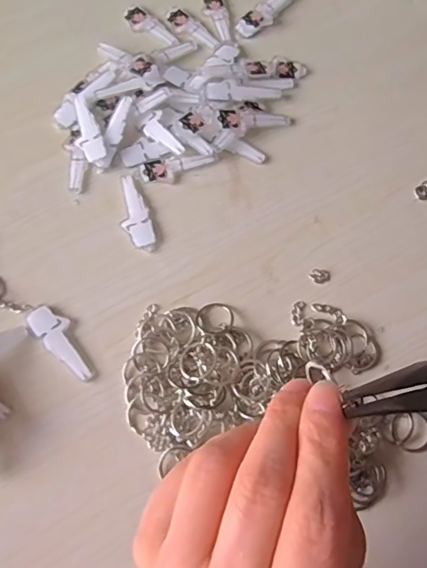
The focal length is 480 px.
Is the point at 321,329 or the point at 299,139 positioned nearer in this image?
the point at 321,329

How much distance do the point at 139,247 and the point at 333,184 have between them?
148 millimetres

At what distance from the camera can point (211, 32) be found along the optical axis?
39.5 centimetres

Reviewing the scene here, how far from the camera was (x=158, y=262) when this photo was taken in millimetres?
337

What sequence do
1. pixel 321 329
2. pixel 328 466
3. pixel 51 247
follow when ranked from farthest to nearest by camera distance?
pixel 51 247 > pixel 321 329 > pixel 328 466

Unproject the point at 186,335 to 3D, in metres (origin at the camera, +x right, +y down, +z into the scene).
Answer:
(-0.017, 0.033, 0.317)

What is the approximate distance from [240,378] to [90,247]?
0.455 ft

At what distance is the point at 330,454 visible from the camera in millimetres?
142

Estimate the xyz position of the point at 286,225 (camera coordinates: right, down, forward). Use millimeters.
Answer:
(52, -42, 340)

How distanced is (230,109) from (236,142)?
0.025 meters

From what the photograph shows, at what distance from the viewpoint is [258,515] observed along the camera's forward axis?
139 mm

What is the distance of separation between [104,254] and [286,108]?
17.9cm

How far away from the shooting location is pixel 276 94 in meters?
0.370

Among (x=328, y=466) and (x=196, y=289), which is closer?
(x=328, y=466)

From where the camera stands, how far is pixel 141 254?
33.8 centimetres

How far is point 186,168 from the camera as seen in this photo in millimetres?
357

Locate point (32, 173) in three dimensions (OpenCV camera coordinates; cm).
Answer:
(-13.5, -8.3, 36.4)

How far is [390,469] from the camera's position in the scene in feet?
0.950

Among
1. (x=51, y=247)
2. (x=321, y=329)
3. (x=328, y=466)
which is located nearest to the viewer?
(x=328, y=466)

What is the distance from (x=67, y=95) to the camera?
1.233ft

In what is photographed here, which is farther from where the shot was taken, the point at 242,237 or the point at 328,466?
the point at 242,237

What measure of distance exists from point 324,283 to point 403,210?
0.271 ft

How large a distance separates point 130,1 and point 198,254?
24.8cm
